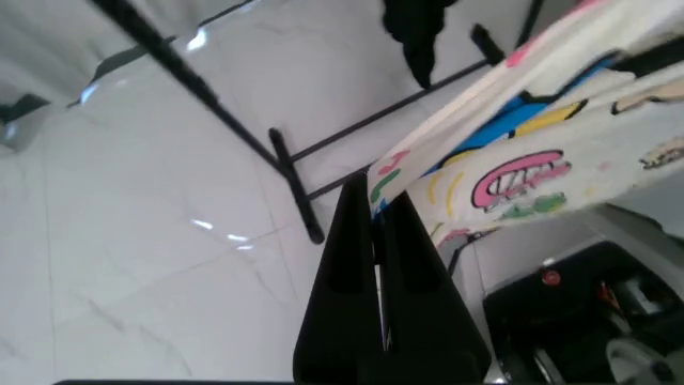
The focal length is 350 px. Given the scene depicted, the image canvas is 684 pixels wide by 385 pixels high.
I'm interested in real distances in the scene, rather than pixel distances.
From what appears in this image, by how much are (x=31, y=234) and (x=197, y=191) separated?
26.11 inches

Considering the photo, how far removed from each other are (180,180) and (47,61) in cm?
66.7

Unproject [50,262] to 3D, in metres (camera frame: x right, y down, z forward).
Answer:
(-1.010, 0.235, 1.187)

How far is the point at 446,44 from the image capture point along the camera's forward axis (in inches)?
44.51

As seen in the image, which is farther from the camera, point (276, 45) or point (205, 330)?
point (276, 45)

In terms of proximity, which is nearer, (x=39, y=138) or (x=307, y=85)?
(x=307, y=85)

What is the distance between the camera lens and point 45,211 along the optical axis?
1255 millimetres

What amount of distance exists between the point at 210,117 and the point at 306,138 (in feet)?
1.247

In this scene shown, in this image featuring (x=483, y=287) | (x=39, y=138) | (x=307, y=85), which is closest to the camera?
(x=483, y=287)

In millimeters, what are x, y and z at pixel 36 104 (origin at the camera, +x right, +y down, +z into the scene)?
(-1248, -370, 1398)

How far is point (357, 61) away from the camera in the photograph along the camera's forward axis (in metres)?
1.185

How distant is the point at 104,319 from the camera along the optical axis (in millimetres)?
1081

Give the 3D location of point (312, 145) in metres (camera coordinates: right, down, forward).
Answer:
(-0.093, -0.156, 1.121)

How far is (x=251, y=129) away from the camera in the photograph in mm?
1188

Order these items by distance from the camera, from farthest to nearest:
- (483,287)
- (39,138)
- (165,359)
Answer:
(39,138)
(165,359)
(483,287)

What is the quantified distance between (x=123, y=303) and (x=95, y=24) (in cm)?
100.2

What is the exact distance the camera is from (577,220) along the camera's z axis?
668mm

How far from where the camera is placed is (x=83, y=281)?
1.138 m

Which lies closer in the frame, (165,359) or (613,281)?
(613,281)

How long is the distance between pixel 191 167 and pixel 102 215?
14.35 inches

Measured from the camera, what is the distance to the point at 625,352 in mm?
326

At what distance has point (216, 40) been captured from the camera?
1343 mm

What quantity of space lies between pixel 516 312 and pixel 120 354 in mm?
1098
